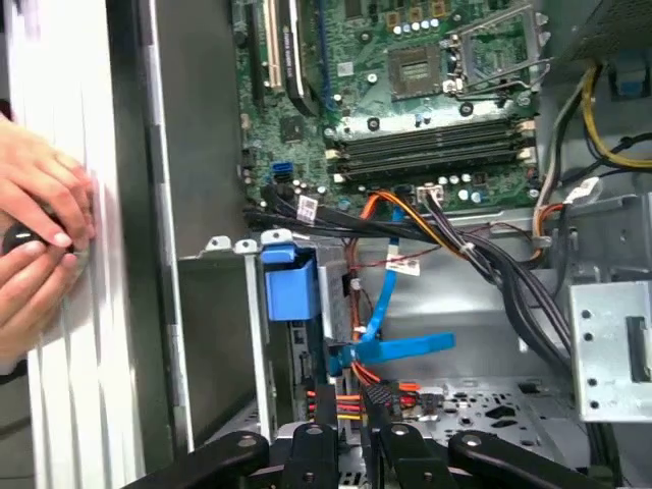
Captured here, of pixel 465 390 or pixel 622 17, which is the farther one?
pixel 465 390

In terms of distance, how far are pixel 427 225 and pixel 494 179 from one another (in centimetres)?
8.3

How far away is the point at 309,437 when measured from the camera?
10.8cm

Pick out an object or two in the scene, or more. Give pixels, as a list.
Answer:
- blue flat wire (383, 294)

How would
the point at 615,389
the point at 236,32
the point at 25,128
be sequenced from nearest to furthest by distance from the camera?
the point at 615,389, the point at 236,32, the point at 25,128

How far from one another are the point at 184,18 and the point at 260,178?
0.136m

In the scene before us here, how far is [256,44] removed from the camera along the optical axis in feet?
1.178

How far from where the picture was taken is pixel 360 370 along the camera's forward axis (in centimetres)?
26.7

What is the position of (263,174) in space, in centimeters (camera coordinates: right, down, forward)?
(-5.4, -6.7, 36.4)

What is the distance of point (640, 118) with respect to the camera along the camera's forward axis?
30.3 cm

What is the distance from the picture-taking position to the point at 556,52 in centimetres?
27.5

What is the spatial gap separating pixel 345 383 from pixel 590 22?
0.848 feet

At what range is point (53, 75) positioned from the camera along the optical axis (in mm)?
444

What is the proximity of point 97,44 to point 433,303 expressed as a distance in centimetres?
44.0

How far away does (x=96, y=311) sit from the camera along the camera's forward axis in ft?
1.429

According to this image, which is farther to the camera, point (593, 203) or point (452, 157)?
point (452, 157)

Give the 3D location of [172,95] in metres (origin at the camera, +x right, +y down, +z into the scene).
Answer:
(-0.095, -0.097, 0.252)

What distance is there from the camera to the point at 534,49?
290 mm
